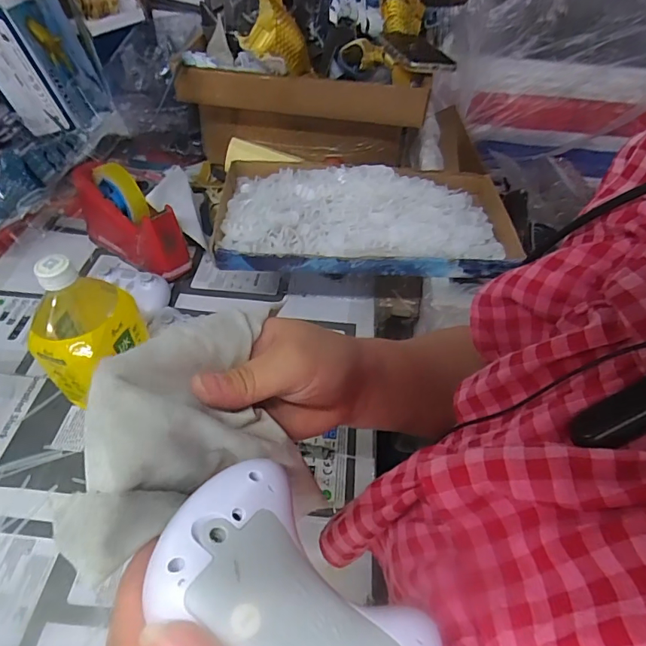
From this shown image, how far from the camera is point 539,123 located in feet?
3.79

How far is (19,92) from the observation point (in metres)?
0.81

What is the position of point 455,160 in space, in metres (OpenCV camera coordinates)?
(0.253, -0.310, 0.860)

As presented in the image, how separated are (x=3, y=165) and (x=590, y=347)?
2.461 feet

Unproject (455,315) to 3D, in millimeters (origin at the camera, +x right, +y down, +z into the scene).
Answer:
(156, -9, 533)

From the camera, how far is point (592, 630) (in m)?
0.14

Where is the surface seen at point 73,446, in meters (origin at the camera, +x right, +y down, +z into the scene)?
(-0.279, 0.138, 0.504)

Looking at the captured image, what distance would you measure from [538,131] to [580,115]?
9.8 cm

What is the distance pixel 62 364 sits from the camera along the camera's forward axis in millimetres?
429

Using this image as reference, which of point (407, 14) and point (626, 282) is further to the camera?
point (407, 14)

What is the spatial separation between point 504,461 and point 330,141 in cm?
67.5

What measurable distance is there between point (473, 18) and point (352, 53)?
591 millimetres

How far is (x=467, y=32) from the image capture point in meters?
1.04

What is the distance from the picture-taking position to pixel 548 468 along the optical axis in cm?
16.8

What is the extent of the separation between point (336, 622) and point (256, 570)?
3.3 cm

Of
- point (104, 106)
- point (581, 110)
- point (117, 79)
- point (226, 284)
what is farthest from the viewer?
point (581, 110)

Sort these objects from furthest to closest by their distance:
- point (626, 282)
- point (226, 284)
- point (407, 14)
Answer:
point (407, 14), point (226, 284), point (626, 282)

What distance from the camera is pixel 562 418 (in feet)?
0.62

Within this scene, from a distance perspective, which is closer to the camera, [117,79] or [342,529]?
[342,529]

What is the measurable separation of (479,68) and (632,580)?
1137 millimetres

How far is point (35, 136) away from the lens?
854 mm

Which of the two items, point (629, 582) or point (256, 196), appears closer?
point (629, 582)

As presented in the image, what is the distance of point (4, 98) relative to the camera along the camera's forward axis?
32.80 inches
